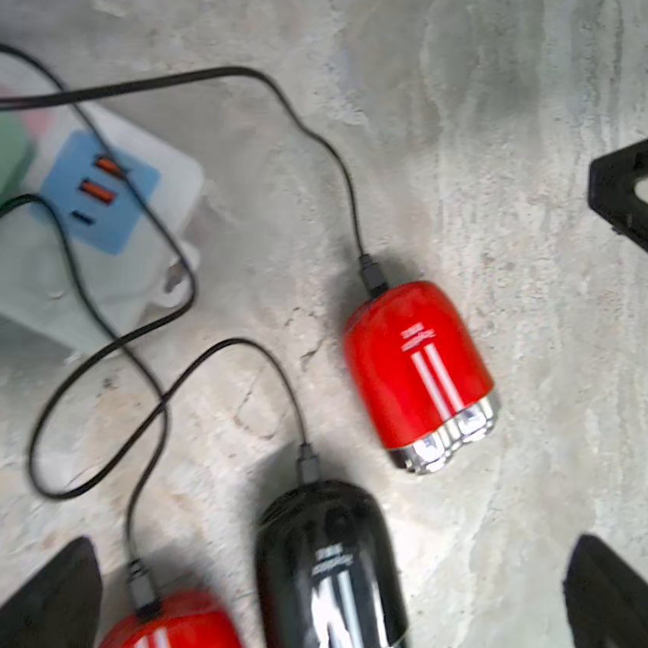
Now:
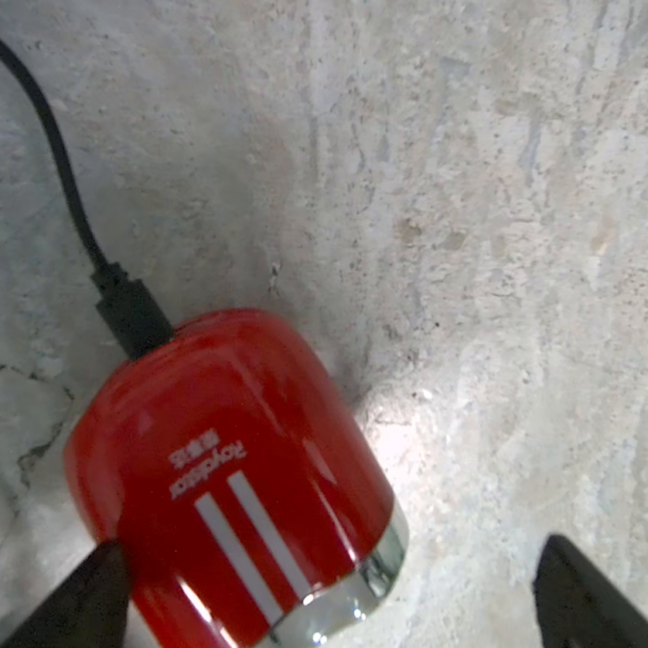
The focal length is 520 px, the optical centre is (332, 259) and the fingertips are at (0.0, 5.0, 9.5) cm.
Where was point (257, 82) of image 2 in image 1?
[415, 182]
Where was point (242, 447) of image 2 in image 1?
[432, 332]
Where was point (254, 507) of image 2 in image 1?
[437, 362]
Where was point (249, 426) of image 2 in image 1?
[436, 322]
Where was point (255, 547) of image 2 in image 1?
[437, 381]
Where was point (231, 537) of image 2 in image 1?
[427, 374]
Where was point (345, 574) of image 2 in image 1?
[477, 402]
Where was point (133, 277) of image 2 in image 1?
[374, 261]
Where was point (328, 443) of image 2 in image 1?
[467, 342]
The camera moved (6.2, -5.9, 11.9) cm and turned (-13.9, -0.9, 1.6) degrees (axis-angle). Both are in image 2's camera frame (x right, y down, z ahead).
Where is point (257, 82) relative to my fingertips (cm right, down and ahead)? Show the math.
Same point in image 1: (415, 182)
Lens distortion: small
Corrected for the turn = (415, 182) rotated by (13.9, 0.9, -1.6) degrees = (425, 42)
Shift in x = 425 − 257 = 168 px
Pixels from centre = 425 − 332 = 93 px
Depth = (focal length × move right − pixels from centre × move ahead) / shift = (520 × 6.2 − 93 × 11.9) / 168 = (3224 − 1106.7) / 168 = 2117.3 / 168 = 12.6 cm
Right of the camera ≈ -1.8 cm
Down from the camera ≈ -4.0 cm
Offset = (right, down, depth) − fingertips = (-1.8, -4.0, 12.6) − (0.0, 5.0, 9.5) = (-1.8, -9.0, 3.1) cm
Between the fingers? no
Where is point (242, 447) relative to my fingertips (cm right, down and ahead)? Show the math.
Same point in image 1: (432, 332)
Lens distortion: small
Corrected for the turn = (432, 332) rotated by (13.9, 0.9, -1.6) degrees = (440, 202)
Shift in y = 202 − 447 = -245 px
Pixels from centre = 202 − 259 = -57 px
Depth = (focal length × move down − pixels from centre × move ahead) / shift = (520 × (-5.9) − (-57) × 11.9) / (-245) = (-3068 − (-678.3)) / (-245) = -2389.7 / (-245) = 9.8 cm
Right of the camera ≈ -1.7 cm
Down from the camera ≈ 3.3 cm
Offset = (right, down, depth) − fingertips = (-1.7, 3.3, 9.8) − (0.0, 5.0, 9.5) = (-1.7, -1.7, 0.3) cm
Between the fingers? maybe
